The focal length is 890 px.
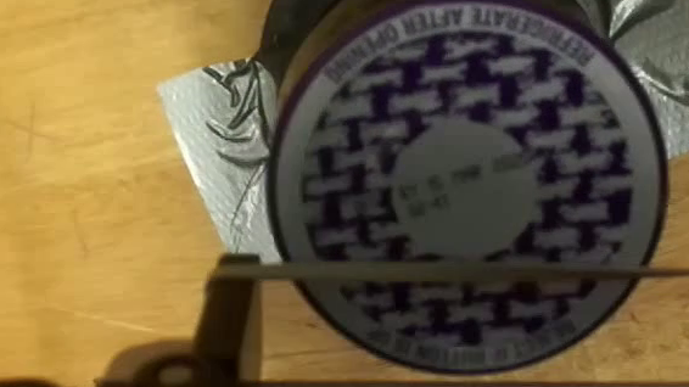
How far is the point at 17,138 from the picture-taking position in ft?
0.95

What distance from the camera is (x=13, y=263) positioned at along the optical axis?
11.90 inches

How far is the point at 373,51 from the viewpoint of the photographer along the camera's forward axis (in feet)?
0.48

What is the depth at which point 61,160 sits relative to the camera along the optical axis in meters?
0.29

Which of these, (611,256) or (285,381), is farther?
(285,381)

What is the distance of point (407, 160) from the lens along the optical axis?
15.1 centimetres

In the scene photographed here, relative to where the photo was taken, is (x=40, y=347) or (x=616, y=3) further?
(x=40, y=347)

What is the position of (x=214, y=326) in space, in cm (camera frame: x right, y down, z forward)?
(-1.9, 1.9, 13.1)

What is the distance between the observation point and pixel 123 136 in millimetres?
288

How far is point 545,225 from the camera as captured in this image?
15.4 centimetres

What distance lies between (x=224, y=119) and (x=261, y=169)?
0.065 feet

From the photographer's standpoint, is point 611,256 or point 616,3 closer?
point 611,256

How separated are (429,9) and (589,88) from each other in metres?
0.03

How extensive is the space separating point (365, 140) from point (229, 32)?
13.8cm

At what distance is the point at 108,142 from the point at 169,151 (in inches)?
0.79

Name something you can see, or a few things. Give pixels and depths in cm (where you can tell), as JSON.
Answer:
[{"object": "lid", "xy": [466, 186], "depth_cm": 15.2}, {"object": "rubber band", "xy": [474, 271]}]

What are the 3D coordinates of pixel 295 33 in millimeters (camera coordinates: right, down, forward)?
(-15, -48, 264)

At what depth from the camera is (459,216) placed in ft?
0.51
